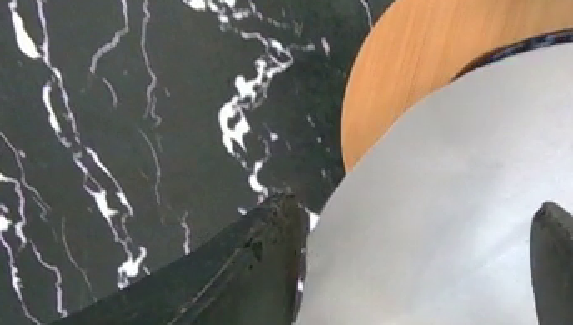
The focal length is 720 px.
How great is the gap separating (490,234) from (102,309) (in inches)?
3.29

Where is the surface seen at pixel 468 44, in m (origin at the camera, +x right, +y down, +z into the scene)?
(0.056, -0.036, 0.214)

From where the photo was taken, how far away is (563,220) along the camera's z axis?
12.1cm

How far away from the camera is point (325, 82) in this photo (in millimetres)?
378

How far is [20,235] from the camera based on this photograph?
1.490ft

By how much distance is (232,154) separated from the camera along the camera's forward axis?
0.403 m

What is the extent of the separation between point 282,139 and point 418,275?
0.801ft

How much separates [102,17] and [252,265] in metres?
0.323

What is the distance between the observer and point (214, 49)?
39.2cm

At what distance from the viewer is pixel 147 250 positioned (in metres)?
0.433

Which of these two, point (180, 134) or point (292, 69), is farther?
point (180, 134)

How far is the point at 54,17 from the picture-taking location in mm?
414

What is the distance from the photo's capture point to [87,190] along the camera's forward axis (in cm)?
43.4

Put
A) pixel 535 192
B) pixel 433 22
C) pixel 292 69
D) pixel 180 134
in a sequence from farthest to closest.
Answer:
pixel 180 134 > pixel 292 69 > pixel 433 22 > pixel 535 192

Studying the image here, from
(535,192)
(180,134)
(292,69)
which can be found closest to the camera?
(535,192)

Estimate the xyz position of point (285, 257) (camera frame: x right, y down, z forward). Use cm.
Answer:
(0.0, 1.7, 13.5)

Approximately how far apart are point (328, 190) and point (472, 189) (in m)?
0.244

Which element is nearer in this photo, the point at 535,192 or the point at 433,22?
the point at 535,192

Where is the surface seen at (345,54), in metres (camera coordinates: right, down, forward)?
(0.031, -0.056, 0.371)

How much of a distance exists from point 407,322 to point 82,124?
0.308 meters

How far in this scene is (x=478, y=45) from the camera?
0.213 metres

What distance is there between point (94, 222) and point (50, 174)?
3.6 centimetres
